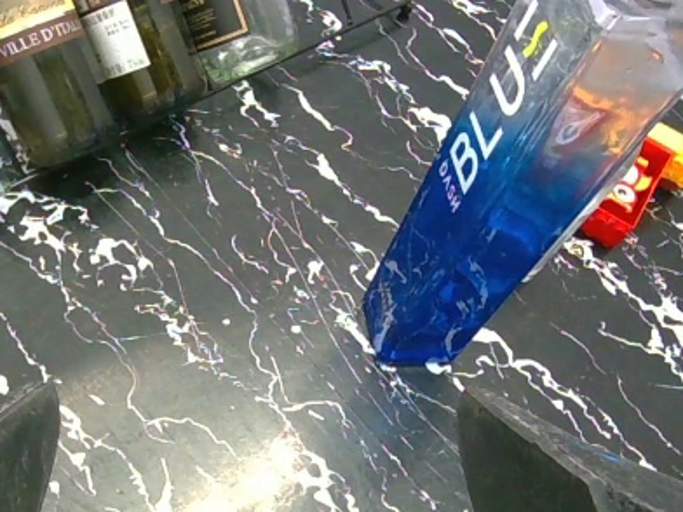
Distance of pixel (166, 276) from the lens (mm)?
approx. 475 millimetres
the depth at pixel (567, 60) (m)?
approx. 0.282 metres
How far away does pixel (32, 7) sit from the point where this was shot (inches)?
approx. 17.0 inches
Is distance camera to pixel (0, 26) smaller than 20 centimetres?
no
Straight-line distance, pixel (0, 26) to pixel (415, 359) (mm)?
approx. 350 millimetres
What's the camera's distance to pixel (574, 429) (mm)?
approx. 485 millimetres
